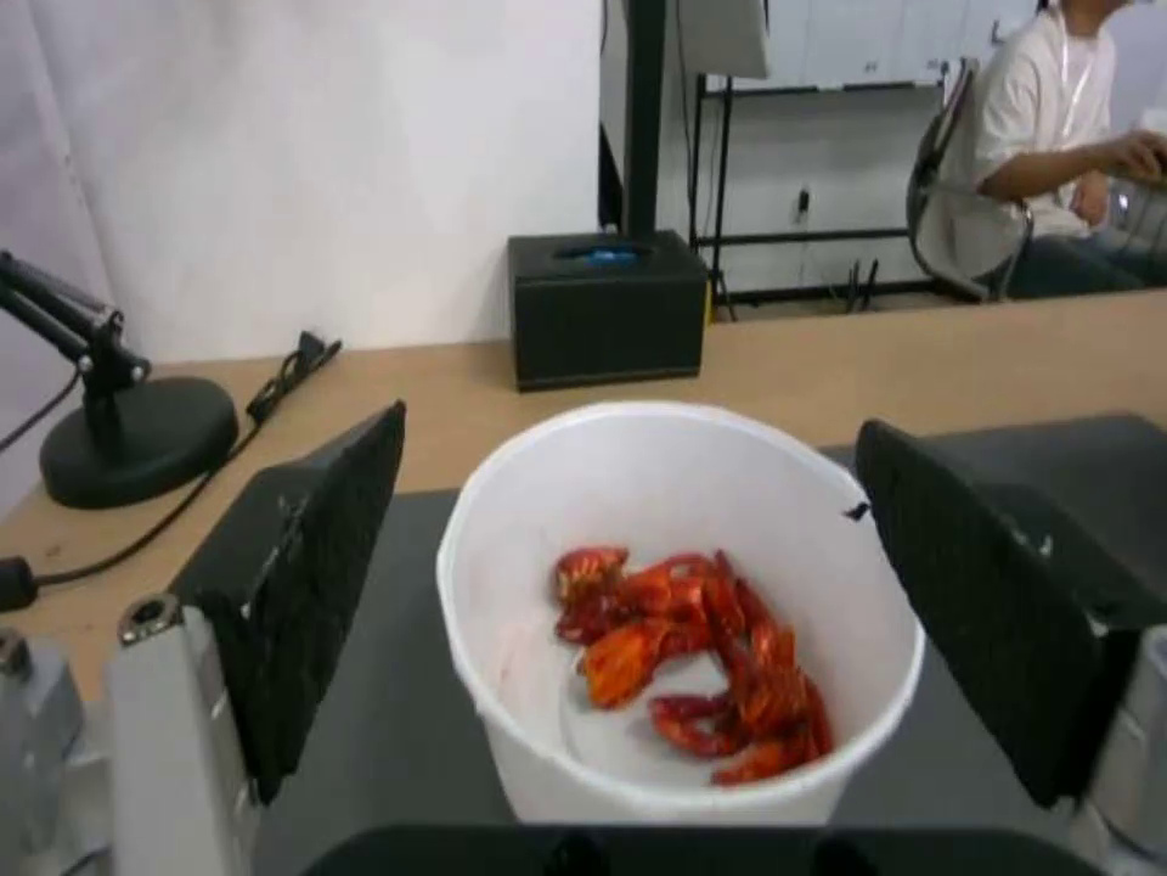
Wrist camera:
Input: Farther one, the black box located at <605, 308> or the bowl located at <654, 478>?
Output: the black box
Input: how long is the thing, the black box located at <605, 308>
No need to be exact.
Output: roughly 20 centimeters
